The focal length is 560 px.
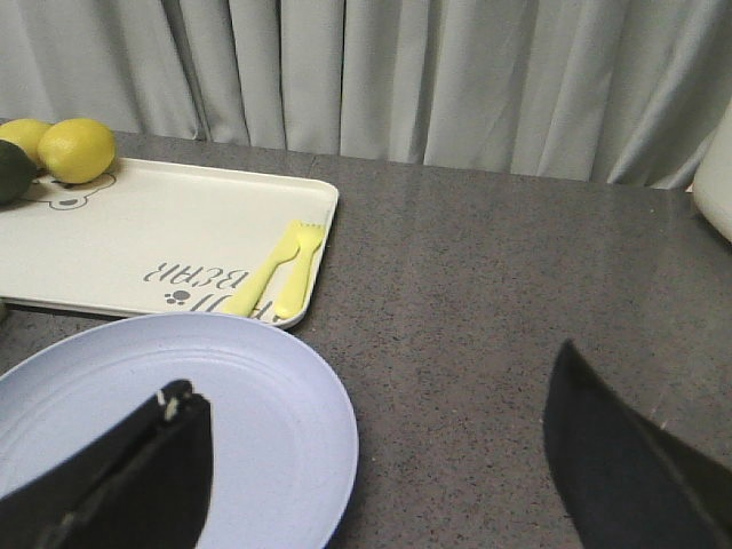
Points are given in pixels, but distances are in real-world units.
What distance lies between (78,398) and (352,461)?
187 mm

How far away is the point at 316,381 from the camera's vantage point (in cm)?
36.9

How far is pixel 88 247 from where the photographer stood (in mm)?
514

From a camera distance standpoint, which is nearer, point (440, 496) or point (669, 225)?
point (440, 496)

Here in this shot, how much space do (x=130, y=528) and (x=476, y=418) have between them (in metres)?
0.326

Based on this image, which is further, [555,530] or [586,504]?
[555,530]

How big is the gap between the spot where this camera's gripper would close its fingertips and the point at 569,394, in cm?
3.8

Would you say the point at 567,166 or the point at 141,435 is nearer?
the point at 141,435

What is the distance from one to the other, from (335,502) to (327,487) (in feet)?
0.053

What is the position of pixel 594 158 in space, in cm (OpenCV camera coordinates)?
(29.3, -13.0, 71.7)

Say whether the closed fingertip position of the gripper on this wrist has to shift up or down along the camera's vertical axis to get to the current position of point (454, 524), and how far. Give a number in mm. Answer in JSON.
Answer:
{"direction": "down", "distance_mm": 115}

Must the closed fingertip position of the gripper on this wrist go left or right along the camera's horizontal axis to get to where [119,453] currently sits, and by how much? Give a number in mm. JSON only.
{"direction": "left", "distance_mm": 39}

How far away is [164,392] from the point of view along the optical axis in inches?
4.16

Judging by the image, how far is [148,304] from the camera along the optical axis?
0.453m

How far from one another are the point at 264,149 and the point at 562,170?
0.385 meters

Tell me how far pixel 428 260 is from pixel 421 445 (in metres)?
0.219

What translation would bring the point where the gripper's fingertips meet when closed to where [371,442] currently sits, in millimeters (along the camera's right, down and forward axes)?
(3, 84, 244)

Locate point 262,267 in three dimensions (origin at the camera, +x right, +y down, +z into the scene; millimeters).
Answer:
(-89, 5, 501)

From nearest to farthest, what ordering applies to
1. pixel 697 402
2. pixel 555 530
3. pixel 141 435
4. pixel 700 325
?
pixel 141 435
pixel 555 530
pixel 697 402
pixel 700 325

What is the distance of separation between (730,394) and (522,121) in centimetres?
39.7

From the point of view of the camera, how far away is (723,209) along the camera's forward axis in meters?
0.590

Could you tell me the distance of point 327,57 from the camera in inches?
26.73

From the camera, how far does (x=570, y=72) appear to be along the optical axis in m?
0.644

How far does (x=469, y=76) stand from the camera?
667 millimetres

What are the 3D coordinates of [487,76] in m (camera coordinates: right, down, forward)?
(0.148, -0.218, 0.668)

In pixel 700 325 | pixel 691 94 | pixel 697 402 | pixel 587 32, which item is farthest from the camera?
pixel 691 94

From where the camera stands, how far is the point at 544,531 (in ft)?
1.042
